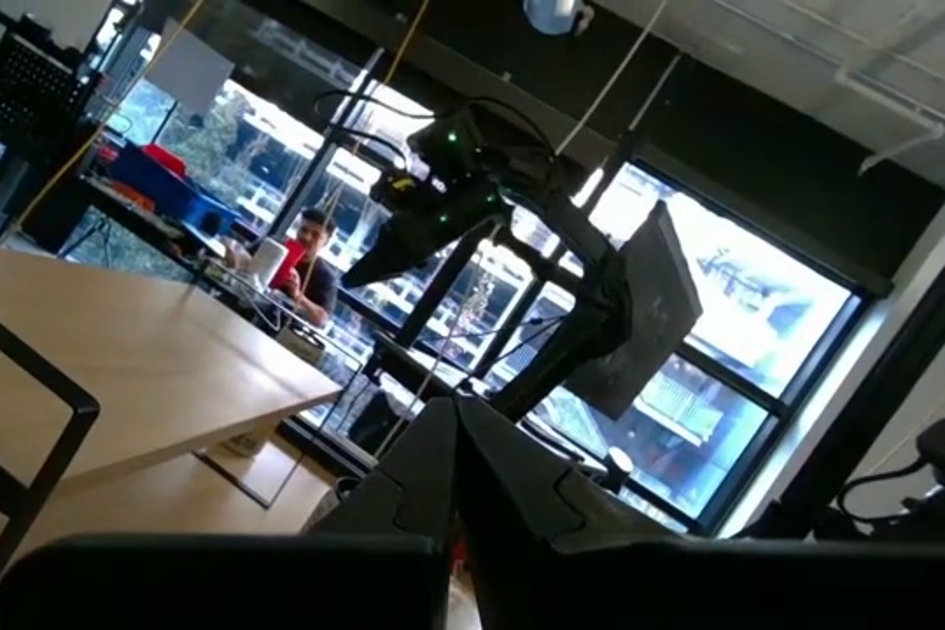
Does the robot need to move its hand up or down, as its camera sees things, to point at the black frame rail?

down

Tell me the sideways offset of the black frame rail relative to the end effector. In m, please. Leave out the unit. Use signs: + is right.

-0.131

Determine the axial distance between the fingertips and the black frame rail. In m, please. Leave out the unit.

0.051

